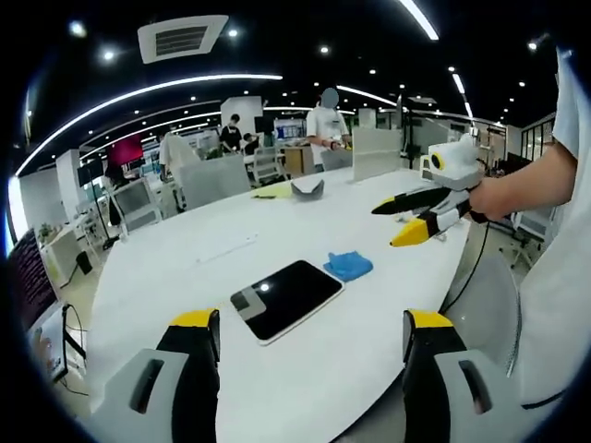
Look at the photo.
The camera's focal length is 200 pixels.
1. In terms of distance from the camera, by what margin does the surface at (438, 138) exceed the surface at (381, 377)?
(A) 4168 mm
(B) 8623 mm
(A)
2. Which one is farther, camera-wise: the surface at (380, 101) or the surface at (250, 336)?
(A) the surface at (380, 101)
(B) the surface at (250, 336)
(A)
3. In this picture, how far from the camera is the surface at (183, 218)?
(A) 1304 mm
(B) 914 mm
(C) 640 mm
(B)
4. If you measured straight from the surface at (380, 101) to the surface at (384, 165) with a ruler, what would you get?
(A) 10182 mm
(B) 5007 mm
(B)
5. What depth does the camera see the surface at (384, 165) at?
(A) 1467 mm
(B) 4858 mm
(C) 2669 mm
(A)
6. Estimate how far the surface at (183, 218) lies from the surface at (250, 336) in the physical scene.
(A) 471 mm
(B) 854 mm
(B)
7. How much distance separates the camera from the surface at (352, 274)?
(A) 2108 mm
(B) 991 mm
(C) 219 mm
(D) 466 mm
(D)
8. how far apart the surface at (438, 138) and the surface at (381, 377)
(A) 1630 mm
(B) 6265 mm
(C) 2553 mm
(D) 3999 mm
(B)
